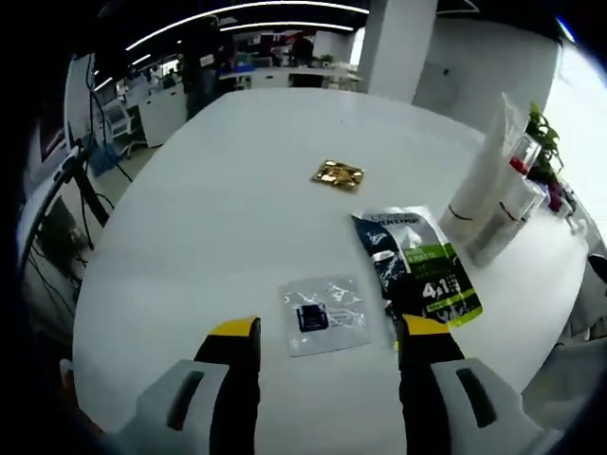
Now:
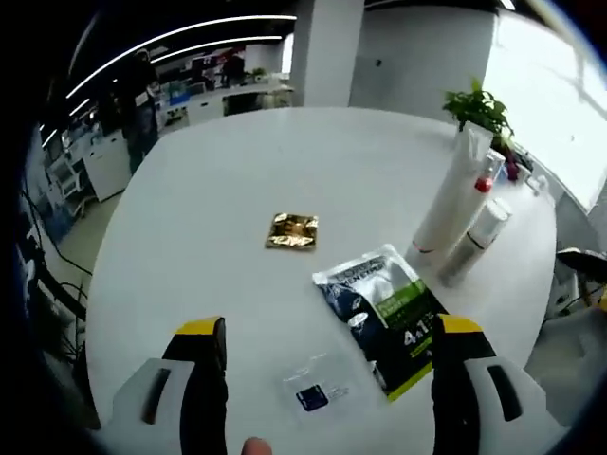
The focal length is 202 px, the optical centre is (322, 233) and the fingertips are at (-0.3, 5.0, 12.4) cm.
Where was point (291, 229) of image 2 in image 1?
[338, 173]
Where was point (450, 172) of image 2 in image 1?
[487, 142]
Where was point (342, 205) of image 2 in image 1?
[389, 168]
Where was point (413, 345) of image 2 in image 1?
[431, 299]
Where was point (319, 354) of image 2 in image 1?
[336, 276]
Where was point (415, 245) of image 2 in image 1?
[450, 209]
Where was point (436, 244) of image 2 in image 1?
[469, 212]
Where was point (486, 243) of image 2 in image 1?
[517, 215]
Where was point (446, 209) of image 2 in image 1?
[481, 179]
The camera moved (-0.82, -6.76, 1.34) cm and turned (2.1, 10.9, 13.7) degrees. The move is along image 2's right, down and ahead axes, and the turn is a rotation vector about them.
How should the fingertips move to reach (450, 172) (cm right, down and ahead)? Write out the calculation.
In image 1: (487, 142)
Lens distortion: too large to triangulate
Estimated depth ≈ 14.8 cm
Right of the camera ≈ 11.5 cm
Down from the camera ≈ -5.4 cm
From the fingertips = (right, down, depth) − fingertips = (11.5, -5.4, 14.8) − (-0.3, 5.0, 12.4) = (11.8, -10.4, 2.4) cm
Would closing now pinch that exact spot? no
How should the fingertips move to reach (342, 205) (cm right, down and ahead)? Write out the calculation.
In image 1: (389, 168)
Lens distortion: too large to triangulate
Estimated depth ≈ 31.7 cm
Right of the camera = (x − centre x) × depth / focal length = (342 − 322) × 31.7 / 202 = 3.1 cm
Down from the camera = (y − centre y) × depth / focal length = (205 − 233) × 31.7 / 202 = -4.4 cm
From the fingertips = (right, down, depth) − fingertips = (3.1, -4.4, 31.7) − (-0.3, 5.0, 12.4) = (3.4, -9.4, 19.3) cm
Would closing now pinch that exact spot? no
